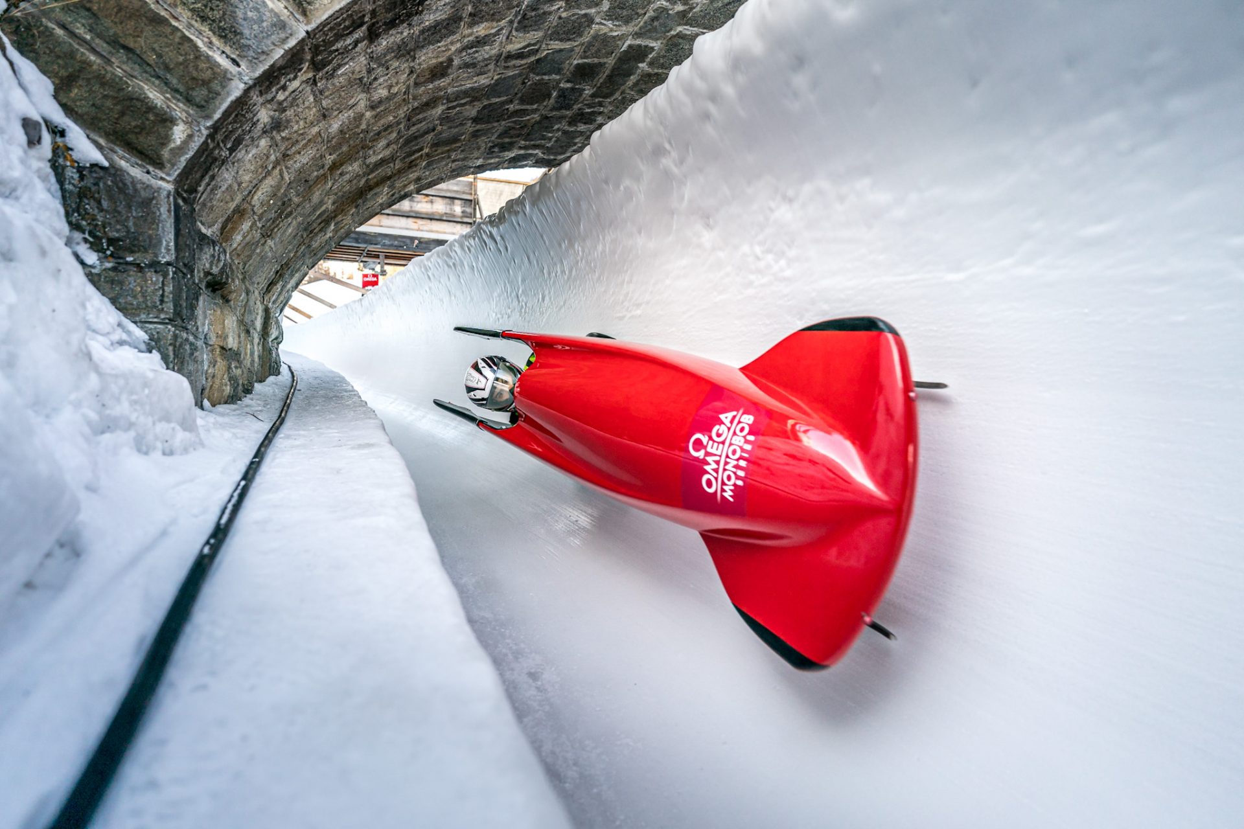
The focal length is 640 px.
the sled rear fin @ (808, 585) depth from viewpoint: 1.87 m
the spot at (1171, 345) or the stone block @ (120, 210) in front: the spot at (1171, 345)
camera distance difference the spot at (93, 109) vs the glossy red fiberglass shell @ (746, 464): 0.55 m
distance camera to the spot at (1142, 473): 1.69 m
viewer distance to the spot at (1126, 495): 1.70 m
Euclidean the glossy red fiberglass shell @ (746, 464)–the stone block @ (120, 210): 2.82 m
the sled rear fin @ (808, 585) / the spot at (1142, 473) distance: 0.92 m
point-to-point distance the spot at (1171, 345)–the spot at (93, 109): 3.77 m
